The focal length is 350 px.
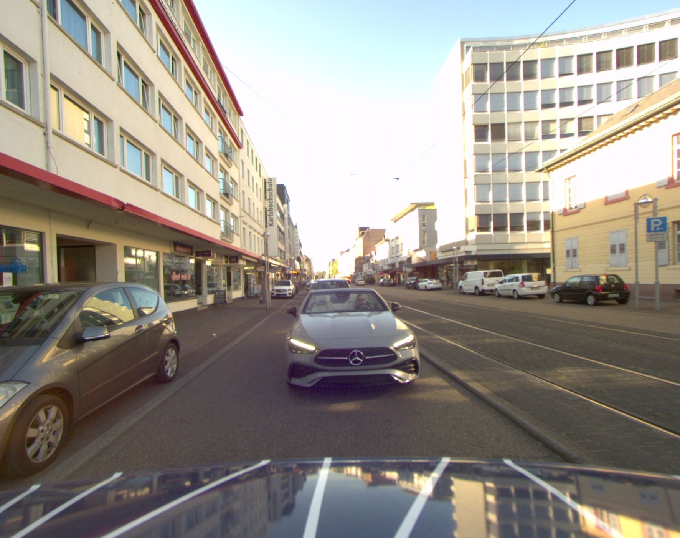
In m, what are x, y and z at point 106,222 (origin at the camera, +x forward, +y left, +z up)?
(9.44, 6.45, 1.27)

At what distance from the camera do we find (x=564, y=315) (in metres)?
14.0

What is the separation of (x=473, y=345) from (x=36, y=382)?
7.65m

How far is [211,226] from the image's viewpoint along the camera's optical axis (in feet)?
69.0

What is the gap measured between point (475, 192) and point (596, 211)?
17.5 metres

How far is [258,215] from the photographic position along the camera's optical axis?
127ft

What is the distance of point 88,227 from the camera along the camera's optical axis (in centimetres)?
960

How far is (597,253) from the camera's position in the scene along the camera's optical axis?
70.3 feet

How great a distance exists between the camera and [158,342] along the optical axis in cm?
497

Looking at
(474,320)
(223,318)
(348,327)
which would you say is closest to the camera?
(348,327)

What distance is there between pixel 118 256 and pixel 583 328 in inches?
559

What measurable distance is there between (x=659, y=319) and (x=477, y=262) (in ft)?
81.2

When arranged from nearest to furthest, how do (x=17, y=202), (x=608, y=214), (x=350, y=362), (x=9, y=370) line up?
1. (x=9, y=370)
2. (x=350, y=362)
3. (x=17, y=202)
4. (x=608, y=214)

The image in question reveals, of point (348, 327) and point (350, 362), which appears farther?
point (348, 327)

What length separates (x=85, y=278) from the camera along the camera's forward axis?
11244mm

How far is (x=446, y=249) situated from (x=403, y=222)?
22.2 m

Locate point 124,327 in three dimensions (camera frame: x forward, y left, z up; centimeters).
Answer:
(436, 278, -76)

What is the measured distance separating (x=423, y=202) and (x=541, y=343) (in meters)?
57.6

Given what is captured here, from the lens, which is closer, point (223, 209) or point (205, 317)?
point (205, 317)

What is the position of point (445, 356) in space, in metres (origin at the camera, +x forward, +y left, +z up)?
(6.89, -2.06, -1.73)

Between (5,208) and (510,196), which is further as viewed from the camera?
(510,196)

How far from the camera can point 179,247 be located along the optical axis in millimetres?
15627

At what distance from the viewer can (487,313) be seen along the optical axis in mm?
14631
